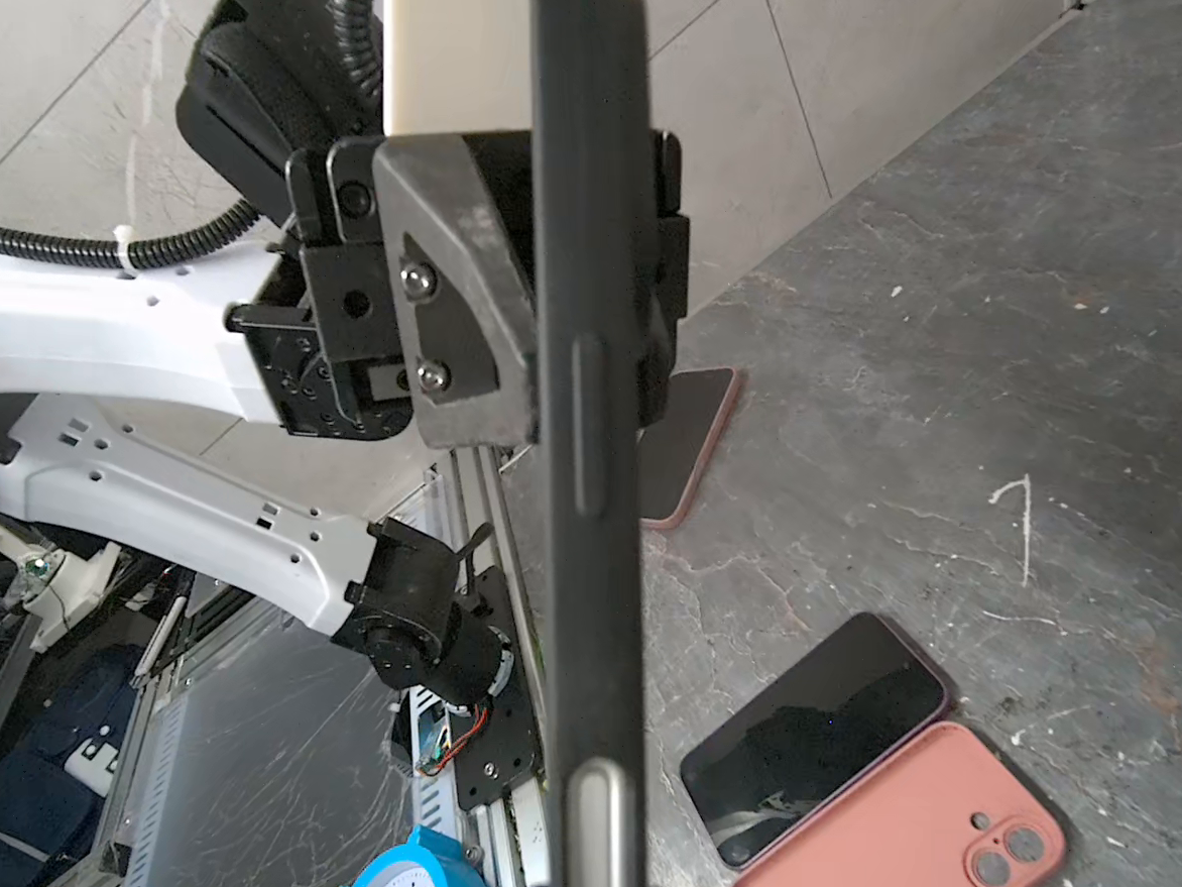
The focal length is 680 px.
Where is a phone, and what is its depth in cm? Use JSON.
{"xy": [858, 692], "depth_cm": 37.1}
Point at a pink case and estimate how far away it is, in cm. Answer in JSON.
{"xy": [872, 886], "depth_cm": 32.4}
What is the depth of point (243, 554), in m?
0.406
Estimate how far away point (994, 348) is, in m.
0.452
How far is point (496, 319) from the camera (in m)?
0.126
